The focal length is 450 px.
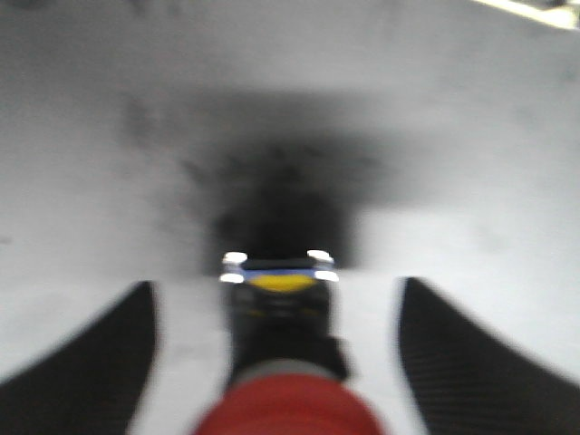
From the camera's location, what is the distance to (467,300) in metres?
0.16

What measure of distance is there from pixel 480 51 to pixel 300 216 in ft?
0.25

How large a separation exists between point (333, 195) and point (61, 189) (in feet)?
0.28

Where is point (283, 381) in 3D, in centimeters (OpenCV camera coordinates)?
(0.1, 3.5, 8.6)

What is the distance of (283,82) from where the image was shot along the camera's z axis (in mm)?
137

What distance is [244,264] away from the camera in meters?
0.13

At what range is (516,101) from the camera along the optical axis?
5.60 inches

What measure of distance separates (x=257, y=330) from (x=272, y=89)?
0.233 feet

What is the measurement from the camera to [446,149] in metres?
0.14

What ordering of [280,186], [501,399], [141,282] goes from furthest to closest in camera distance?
[280,186] → [141,282] → [501,399]

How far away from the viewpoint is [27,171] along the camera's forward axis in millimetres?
139

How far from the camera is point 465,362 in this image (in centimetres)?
8.6

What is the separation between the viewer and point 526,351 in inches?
6.43

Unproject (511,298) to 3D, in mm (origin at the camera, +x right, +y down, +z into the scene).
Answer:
(81, 35, 157)

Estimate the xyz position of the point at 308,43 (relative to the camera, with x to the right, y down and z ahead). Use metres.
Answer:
(0.009, -0.047, 0.135)

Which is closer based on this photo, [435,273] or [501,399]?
[501,399]

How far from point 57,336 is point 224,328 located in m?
0.06

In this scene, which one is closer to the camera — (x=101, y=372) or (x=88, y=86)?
(x=101, y=372)

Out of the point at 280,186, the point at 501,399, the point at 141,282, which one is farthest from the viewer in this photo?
the point at 280,186

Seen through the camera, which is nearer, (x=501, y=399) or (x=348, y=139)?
(x=501, y=399)

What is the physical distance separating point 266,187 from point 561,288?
0.358ft

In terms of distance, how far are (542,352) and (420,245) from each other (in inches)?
2.49

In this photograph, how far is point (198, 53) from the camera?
0.440 feet
